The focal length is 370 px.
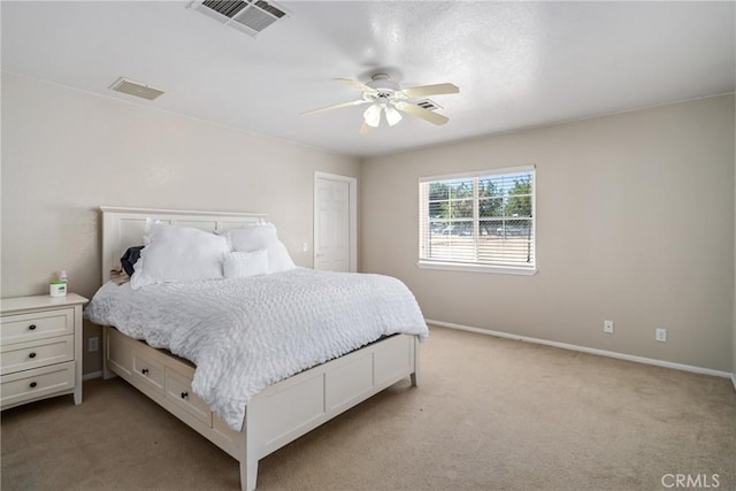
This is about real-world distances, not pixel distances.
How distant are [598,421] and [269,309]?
2.21 metres

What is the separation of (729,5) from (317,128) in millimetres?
3209

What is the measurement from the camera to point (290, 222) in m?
4.64

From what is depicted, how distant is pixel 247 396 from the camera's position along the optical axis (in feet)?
5.60

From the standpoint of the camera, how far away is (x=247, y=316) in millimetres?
1854

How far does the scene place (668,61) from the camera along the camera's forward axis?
8.10ft

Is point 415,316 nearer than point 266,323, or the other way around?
point 266,323

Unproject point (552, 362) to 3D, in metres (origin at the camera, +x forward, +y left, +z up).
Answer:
(3.45, -1.74, -1.10)

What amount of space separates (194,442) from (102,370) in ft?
5.08

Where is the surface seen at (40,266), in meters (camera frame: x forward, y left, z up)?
(2.80, 2.50, -0.16)

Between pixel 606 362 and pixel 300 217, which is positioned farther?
pixel 300 217

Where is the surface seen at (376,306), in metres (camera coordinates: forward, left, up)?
(2.58, -0.06, -0.43)

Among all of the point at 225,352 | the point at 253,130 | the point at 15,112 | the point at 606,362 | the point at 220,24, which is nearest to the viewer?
the point at 225,352

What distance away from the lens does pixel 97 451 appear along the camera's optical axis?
206cm

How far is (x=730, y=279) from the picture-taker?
306cm

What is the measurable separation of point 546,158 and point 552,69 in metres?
1.54

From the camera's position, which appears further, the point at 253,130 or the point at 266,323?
the point at 253,130

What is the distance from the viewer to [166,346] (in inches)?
83.5

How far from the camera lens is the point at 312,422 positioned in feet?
6.88

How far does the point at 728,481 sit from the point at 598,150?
2.83 meters

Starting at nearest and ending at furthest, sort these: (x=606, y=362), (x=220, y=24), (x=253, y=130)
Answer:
(x=220, y=24) < (x=606, y=362) < (x=253, y=130)

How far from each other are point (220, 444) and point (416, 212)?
377 centimetres

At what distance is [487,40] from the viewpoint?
7.22 ft
